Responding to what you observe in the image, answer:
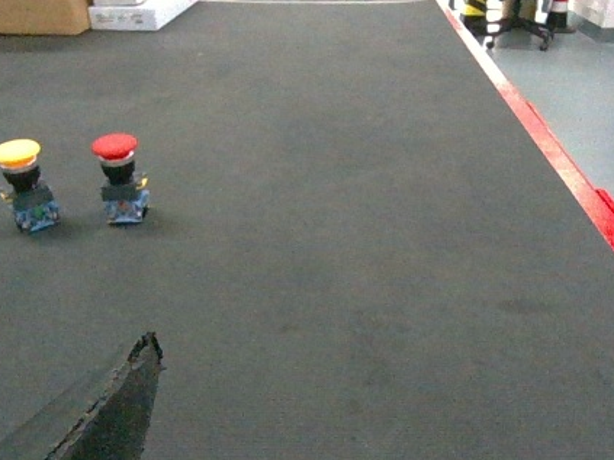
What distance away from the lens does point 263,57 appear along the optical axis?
103.2 cm

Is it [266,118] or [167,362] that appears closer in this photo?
[167,362]

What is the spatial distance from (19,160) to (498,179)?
0.472 meters

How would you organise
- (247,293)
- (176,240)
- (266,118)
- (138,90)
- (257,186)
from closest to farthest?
(247,293) → (176,240) → (257,186) → (266,118) → (138,90)

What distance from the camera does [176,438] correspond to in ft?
1.154

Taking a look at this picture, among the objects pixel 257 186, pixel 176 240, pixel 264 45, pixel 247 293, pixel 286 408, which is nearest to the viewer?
pixel 286 408

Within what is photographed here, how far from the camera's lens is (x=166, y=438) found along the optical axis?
0.352 m

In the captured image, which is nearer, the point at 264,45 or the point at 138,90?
the point at 138,90

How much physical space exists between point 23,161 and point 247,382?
0.286m

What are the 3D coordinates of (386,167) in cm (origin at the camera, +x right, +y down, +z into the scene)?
(9.1, -7.1, 65.7)

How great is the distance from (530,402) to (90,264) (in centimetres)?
35.9

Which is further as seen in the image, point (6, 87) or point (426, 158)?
point (6, 87)

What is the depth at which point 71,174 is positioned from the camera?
0.643 meters

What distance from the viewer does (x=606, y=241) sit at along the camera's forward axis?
20.41 inches

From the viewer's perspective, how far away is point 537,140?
2.373ft

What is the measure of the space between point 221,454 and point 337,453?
67 mm

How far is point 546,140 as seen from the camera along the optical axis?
720 millimetres

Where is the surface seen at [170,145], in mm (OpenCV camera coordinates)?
(-164, -102, 714)

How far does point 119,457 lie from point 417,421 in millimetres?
296

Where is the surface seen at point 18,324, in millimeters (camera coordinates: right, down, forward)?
(-211, 69, 438)

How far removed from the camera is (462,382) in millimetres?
380

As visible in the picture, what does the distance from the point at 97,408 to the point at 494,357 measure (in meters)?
0.361

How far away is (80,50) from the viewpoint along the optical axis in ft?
3.550
